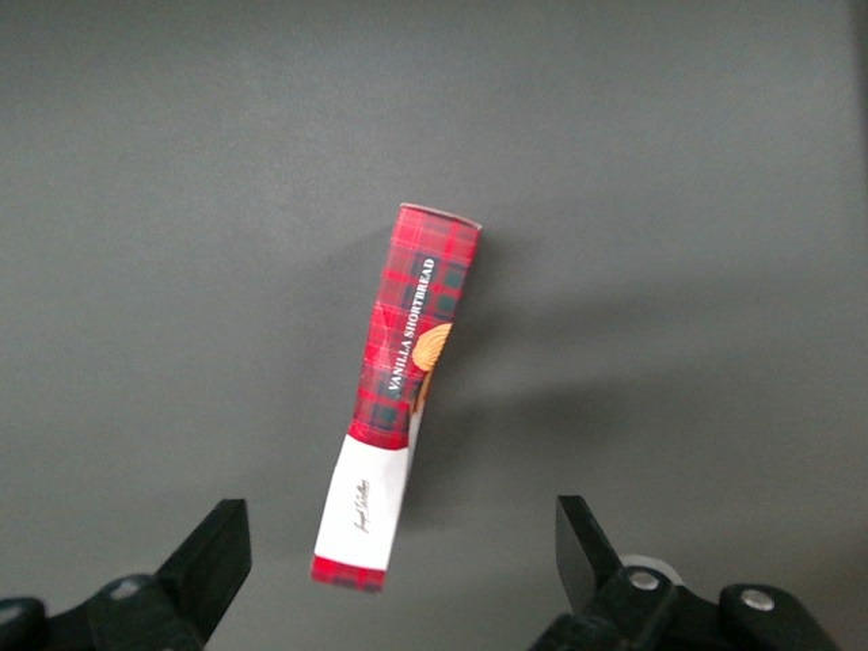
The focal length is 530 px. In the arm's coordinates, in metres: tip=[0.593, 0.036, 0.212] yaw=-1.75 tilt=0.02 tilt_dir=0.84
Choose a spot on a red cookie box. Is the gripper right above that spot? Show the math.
Red cookie box: at (414, 351)
Going straight down, the gripper lands at: (415, 405)
Error right in the image: about 0.000 m
Error up in the image: about 0.027 m
Image right, in the arm's axes = (cos(yaw), sin(yaw)) = (cos(-1.75), sin(-1.75)) = (-0.178, -0.984)
Image up, in the arm's axes = (-sin(yaw), cos(yaw)) = (0.984, -0.178)
Move = error right * image right + error up * image up = 0.000 * (-0.178, -0.984) + 0.027 * (0.984, -0.178) = (0.027, -0.005) m
New position = tip + move = (0.593, 0.036) + (0.027, -0.005) = (0.620, 0.031) m
Distance to move = sqrt(0.027^2 + (-0.005)^2) = 0.027 m
Lined up (within 0.02 m)? 0.027 >= 0.02, so no
